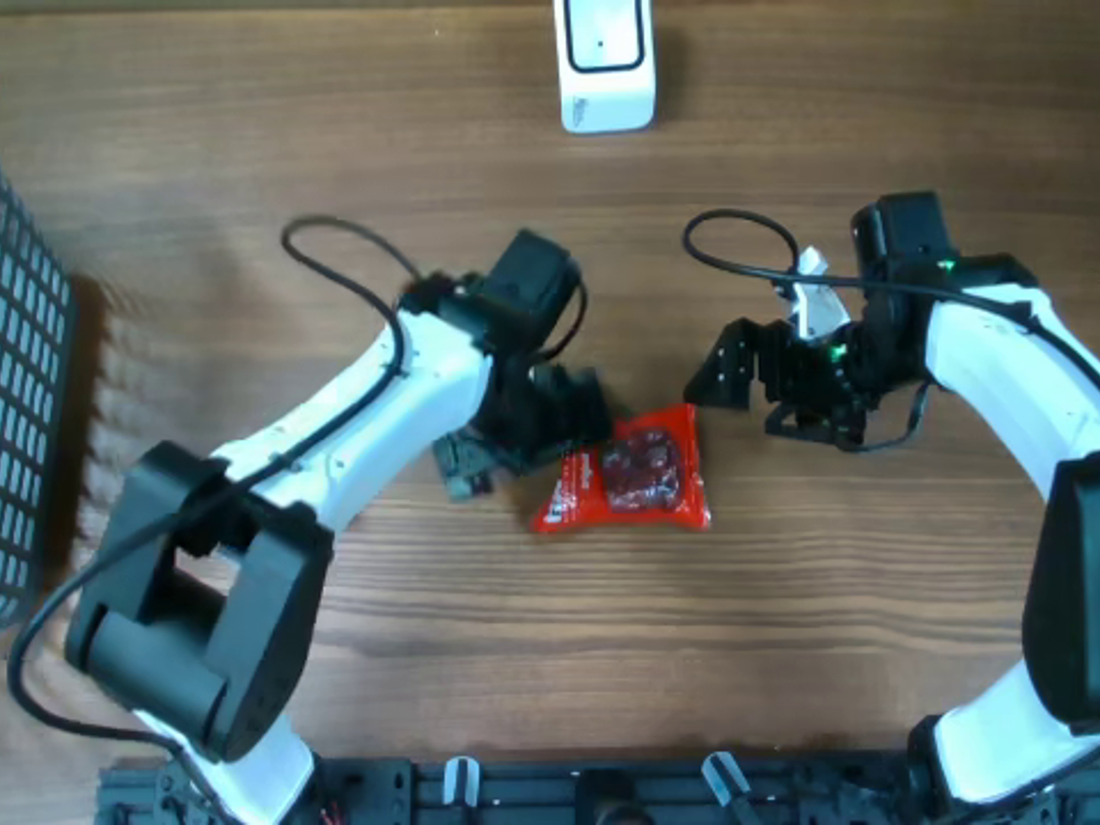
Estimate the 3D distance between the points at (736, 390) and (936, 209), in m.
0.185
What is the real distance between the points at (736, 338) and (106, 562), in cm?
47.8
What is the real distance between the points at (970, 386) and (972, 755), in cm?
22.9
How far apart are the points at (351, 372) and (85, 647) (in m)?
0.183
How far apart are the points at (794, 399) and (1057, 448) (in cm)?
27.5
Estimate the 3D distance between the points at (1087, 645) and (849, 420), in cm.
36.2
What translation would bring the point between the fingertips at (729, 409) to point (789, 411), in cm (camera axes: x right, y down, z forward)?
5.2, 0.2, 1.2
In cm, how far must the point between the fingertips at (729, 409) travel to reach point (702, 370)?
6.1
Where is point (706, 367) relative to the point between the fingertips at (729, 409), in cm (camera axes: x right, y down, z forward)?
-2.6, -3.2, -5.0
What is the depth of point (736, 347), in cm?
77.9
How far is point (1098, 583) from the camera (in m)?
0.452
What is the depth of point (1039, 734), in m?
0.551
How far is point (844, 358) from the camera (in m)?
0.751
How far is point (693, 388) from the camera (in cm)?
83.3
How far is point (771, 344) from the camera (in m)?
0.784
